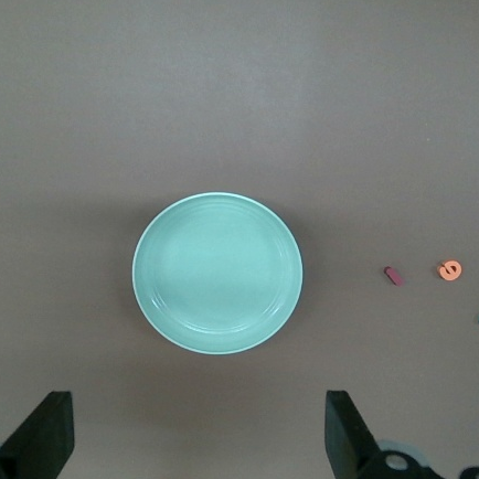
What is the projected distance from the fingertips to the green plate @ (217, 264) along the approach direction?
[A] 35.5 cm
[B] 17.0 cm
A
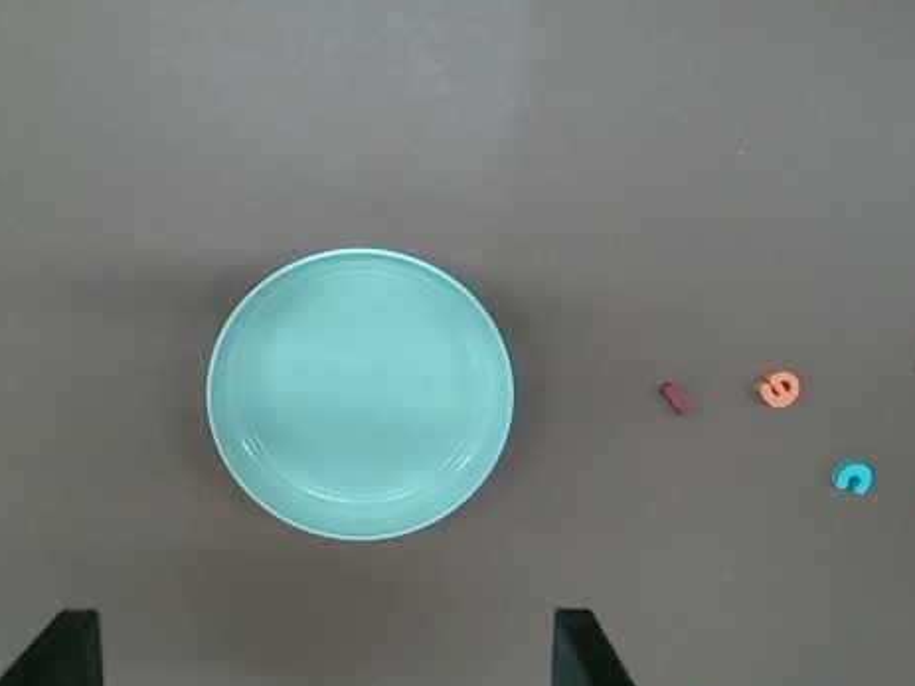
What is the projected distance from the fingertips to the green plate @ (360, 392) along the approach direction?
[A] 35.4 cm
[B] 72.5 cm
A
